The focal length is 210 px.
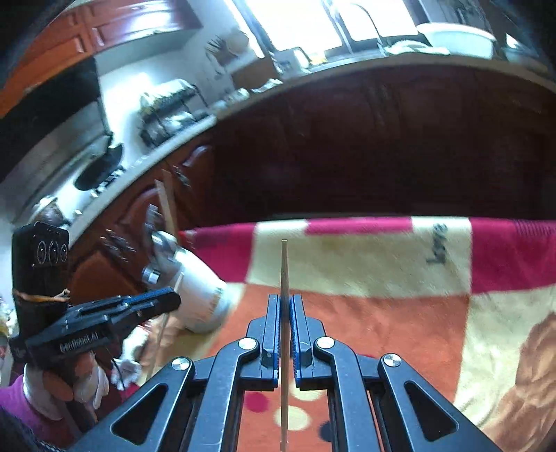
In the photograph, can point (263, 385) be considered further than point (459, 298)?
No

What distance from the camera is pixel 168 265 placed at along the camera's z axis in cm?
27.9

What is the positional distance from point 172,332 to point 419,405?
42.4cm

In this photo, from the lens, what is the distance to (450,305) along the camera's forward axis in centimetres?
19.0

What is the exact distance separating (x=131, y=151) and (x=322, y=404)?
155.7cm

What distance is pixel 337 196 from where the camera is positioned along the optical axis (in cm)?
104.5

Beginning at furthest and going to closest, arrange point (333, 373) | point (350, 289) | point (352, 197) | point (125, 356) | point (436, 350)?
point (352, 197) → point (125, 356) → point (350, 289) → point (436, 350) → point (333, 373)

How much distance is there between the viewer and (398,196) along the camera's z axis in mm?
866

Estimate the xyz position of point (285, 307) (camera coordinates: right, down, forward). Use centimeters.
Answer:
(0.3, 3.5, 12.1)

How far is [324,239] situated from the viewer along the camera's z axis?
1.019 feet

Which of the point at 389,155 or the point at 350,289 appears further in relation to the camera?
the point at 389,155

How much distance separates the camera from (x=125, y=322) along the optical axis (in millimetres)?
121

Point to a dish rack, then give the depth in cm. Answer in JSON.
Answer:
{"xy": [166, 107], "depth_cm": 103.2}

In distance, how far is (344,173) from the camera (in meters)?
0.93

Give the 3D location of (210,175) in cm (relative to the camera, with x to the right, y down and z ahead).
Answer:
(-35.4, -36.4, 101.0)

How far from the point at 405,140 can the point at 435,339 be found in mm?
774

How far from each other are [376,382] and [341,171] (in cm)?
98.4

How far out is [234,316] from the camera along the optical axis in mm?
335
